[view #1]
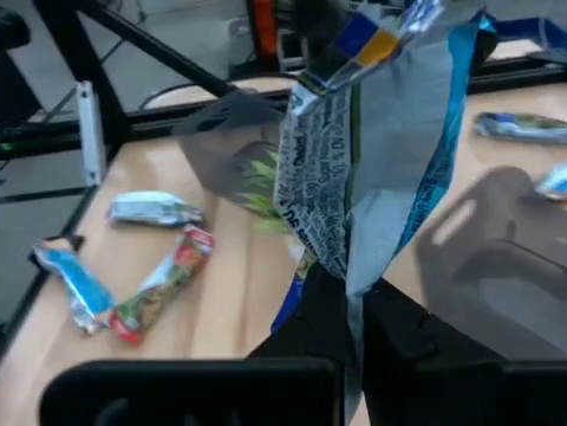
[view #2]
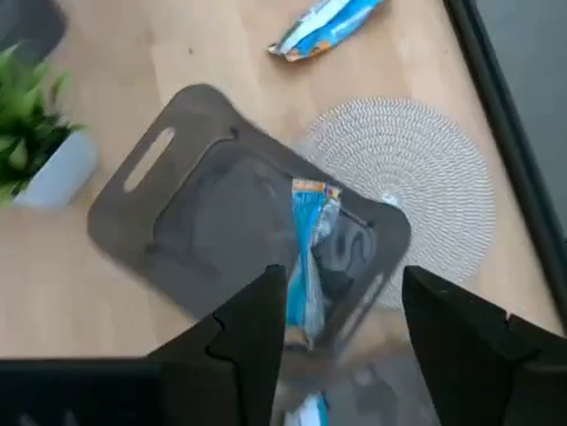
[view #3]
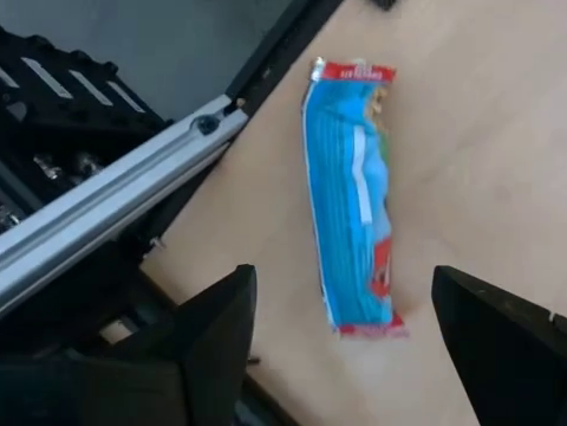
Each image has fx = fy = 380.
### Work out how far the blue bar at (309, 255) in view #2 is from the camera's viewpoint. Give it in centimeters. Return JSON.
{"result_cm": 30.1}

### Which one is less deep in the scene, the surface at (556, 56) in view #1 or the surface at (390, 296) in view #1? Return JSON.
{"result": "surface at (390, 296) in view #1"}

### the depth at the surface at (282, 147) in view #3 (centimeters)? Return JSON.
{"result_cm": 19.5}

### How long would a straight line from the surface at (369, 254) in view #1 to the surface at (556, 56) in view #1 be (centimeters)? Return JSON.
{"result_cm": 69.5}

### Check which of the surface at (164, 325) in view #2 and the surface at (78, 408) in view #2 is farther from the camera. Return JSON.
{"result": "surface at (164, 325) in view #2"}

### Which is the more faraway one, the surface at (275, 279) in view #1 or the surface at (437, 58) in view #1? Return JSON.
{"result": "surface at (275, 279) in view #1"}

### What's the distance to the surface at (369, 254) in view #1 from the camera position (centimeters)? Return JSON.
{"result_cm": 8.7}

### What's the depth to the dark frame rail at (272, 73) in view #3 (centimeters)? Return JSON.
{"result_cm": 19.2}

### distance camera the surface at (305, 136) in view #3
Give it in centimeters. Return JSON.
{"result_cm": 16.6}

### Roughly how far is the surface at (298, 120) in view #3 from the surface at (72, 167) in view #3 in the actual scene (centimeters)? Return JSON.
{"result_cm": 18.9}

